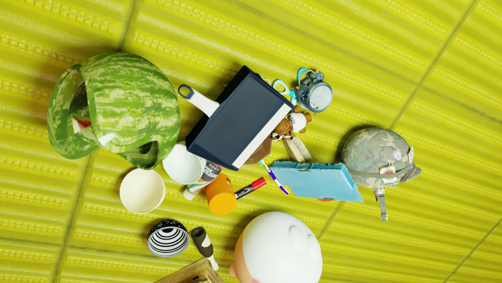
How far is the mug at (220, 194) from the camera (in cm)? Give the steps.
Opposite edges: (218, 175), (230, 212)
Actual span across the view: about 11.3 cm
Span in pixels = sqrt((230 - 218)^2 + (212 - 175)^2) = 39 px
Focal length: about 360 px
Depth = focal length * actual span / span in pixels = 360 * 11.3 / 39 = 104.3 cm
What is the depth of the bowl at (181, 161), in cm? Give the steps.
Opposite edges: (168, 154), (200, 178)
Actual span across the view: about 10.4 cm
Span in pixels = sqrt((200 - 168)^2 + (178 - 154)^2) = 40 px
Depth = focal length * actual span / span in pixels = 360 * 10.4 / 40 = 93.6 cm
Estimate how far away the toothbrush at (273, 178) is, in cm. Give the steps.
Opposite edges: (260, 160), (286, 194)
Actual span across the view: about 13.0 cm
Span in pixels = sqrt((286 - 260)^2 + (194 - 160)^2) = 43 px
Depth = focal length * actual span / span in pixels = 360 * 13.0 / 43 = 108.8 cm
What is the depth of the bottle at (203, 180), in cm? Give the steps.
Opposite edges: (216, 163), (187, 199)
Actual span across the view: about 12.7 cm
Span in pixels = sqrt((216 - 187)^2 + (199 - 163)^2) = 46 px
Depth = focal length * actual span / span in pixels = 360 * 12.7 / 46 = 99.4 cm
